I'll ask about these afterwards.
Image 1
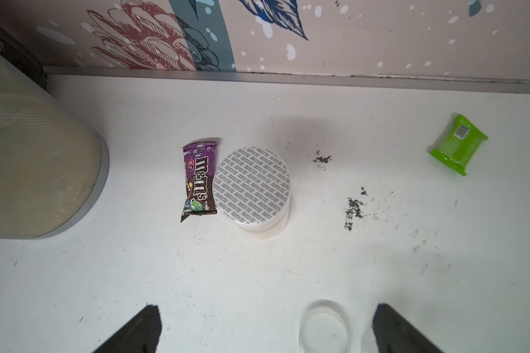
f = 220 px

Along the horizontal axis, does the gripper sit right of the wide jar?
Yes
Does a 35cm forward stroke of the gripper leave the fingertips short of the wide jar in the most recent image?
No
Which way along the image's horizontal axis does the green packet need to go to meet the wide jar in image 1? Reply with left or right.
Left
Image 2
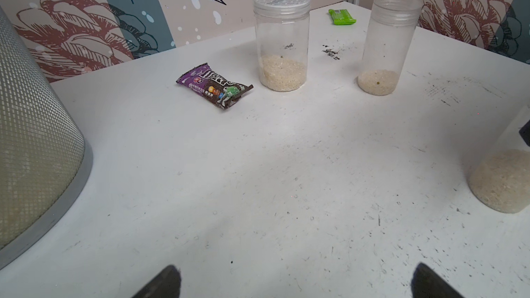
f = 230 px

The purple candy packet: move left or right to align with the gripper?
Right
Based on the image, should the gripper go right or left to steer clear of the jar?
Right
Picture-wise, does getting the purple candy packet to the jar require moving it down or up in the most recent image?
Up
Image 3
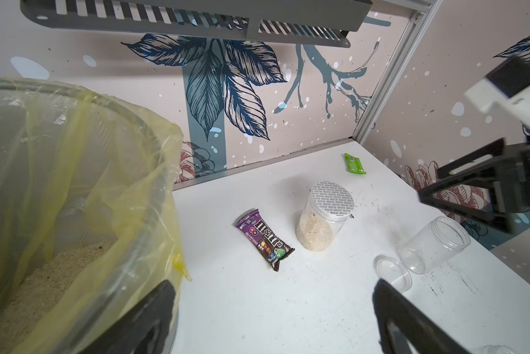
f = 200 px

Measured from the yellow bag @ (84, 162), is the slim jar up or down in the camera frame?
Down
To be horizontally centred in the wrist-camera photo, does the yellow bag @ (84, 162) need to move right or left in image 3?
Right
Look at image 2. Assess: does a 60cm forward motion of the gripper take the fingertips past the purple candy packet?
Yes
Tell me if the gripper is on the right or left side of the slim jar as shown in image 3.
Left
